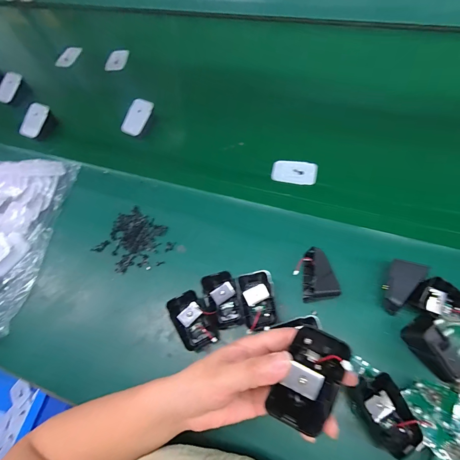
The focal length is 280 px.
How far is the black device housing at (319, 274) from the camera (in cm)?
37.1
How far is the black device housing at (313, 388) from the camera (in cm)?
21.0
